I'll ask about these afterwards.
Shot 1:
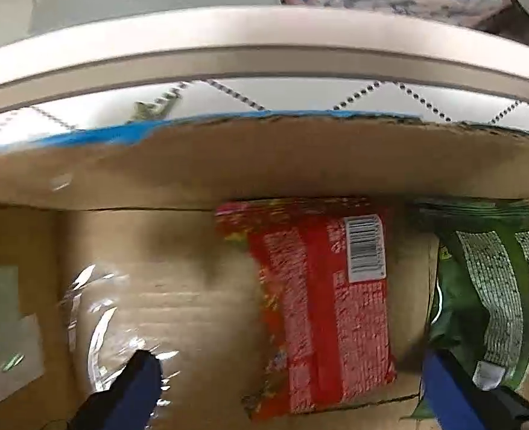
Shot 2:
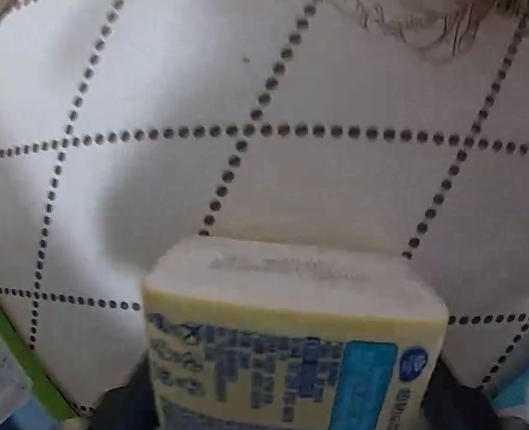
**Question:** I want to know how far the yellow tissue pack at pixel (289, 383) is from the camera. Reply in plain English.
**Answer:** Roughly 67 millimetres from the viewpoint.

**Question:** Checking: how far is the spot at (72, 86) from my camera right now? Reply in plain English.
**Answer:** Maybe 82 millimetres.

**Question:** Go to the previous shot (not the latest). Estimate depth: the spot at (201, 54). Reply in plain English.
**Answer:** It's roughly 181 millimetres from the lens.

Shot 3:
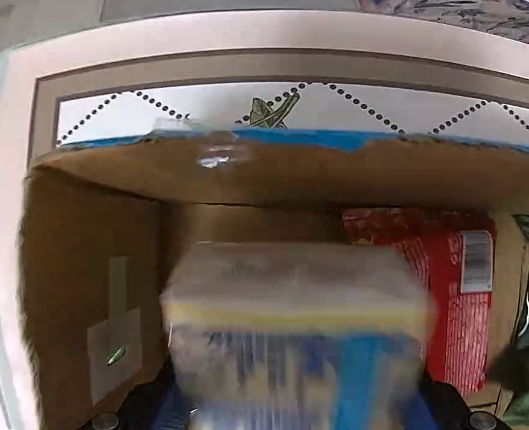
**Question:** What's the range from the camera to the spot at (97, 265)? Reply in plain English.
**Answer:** I'd estimate 117 millimetres.

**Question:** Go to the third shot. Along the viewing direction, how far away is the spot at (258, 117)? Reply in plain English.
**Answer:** The camera is 180 millimetres from the spot at (258, 117).

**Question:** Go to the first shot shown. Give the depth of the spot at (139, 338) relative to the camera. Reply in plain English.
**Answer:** I'd estimate 172 millimetres.

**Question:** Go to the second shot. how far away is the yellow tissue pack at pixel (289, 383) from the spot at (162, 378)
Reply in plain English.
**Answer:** Best guess: 28 millimetres.

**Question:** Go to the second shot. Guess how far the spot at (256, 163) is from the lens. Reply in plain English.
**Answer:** It's 82 millimetres away.

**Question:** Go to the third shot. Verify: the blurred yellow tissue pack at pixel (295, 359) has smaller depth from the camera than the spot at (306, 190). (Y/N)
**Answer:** Y

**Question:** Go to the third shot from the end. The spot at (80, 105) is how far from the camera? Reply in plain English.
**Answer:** Roughly 177 millimetres from the viewpoint.

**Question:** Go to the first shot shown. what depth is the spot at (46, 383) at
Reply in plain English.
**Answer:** About 146 millimetres from the camera.

